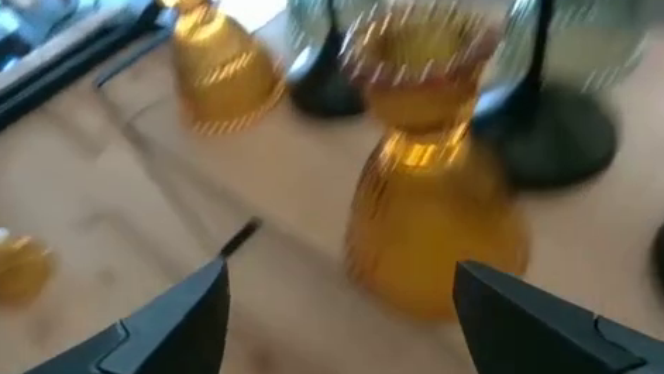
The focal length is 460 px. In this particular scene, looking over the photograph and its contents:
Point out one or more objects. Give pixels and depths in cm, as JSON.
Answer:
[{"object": "amber holder", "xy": [429, 215], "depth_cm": 14.4}]

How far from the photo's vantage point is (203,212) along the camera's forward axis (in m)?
0.420

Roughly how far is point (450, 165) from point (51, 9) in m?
3.623

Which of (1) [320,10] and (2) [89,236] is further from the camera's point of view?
(2) [89,236]

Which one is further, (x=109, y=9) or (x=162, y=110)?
(x=109, y=9)

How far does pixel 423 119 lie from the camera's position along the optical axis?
12.1 cm

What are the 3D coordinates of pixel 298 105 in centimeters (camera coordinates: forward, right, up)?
(25.2, -1.9, 4.5)

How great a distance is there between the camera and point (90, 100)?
23.99 inches

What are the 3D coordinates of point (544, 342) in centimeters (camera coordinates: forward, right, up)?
(7.5, 3.5, -2.6)

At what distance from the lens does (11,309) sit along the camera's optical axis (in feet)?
1.286

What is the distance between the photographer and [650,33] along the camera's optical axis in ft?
0.765

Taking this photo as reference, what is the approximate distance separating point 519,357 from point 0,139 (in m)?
0.718

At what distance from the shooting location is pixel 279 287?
349 millimetres

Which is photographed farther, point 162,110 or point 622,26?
point 162,110

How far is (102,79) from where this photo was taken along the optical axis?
2.106 feet

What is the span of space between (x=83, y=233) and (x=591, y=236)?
0.435m

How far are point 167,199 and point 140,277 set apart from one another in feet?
0.290

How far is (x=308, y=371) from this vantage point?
29.9 centimetres
